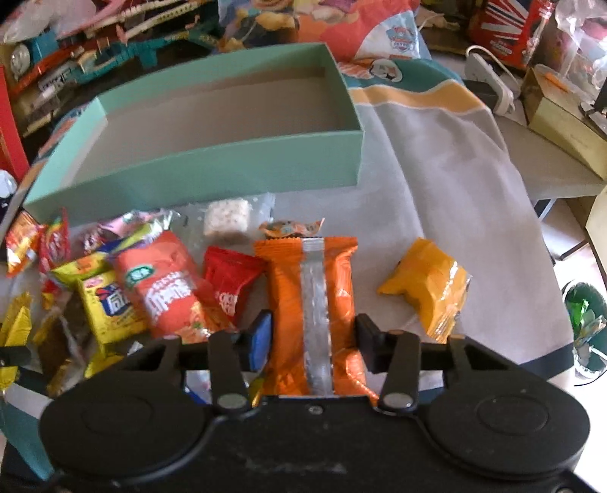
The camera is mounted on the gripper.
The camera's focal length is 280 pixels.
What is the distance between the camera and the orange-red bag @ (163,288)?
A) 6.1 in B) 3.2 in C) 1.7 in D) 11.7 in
A)
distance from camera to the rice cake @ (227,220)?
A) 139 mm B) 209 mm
B)
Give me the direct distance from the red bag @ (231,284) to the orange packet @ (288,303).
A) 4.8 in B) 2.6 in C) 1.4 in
B)
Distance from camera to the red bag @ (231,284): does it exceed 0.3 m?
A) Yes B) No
B)
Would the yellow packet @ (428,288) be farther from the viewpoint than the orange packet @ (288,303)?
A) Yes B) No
A)
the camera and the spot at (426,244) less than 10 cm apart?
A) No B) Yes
A)
